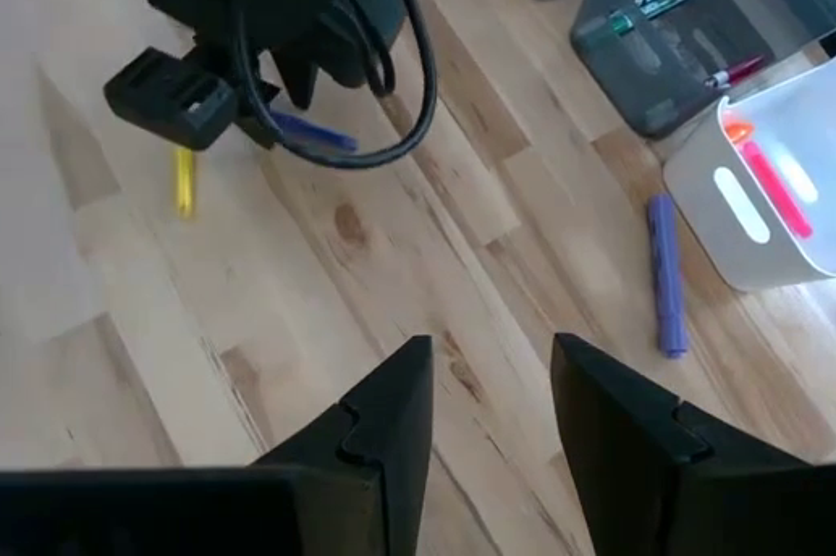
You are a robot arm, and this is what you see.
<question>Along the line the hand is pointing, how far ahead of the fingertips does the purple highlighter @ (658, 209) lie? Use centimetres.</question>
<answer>28.9 centimetres.</answer>
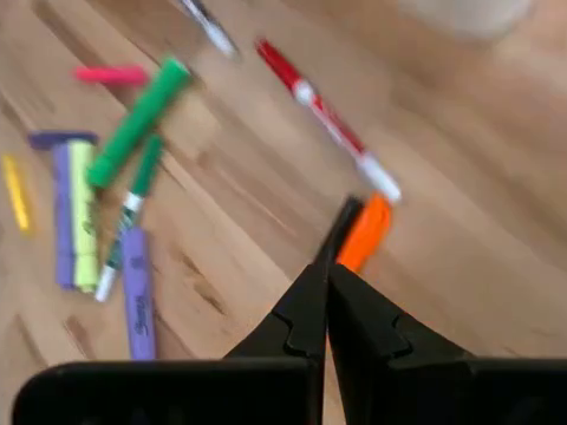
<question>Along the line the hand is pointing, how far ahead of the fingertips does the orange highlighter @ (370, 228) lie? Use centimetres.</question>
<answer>9.7 centimetres.</answer>
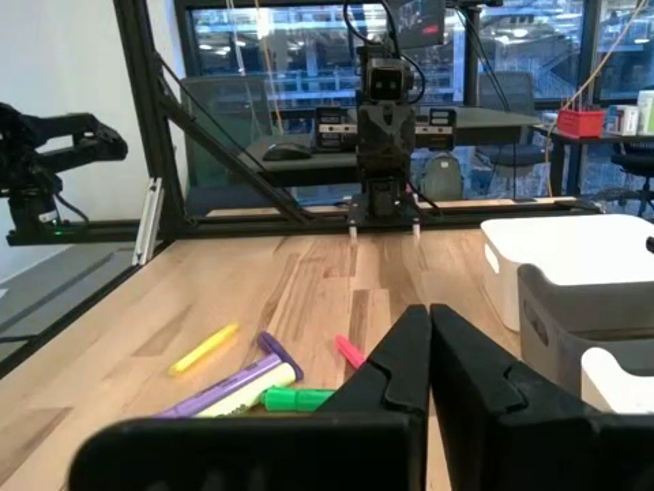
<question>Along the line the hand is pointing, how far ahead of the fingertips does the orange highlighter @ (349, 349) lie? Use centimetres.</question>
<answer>26.8 centimetres.</answer>
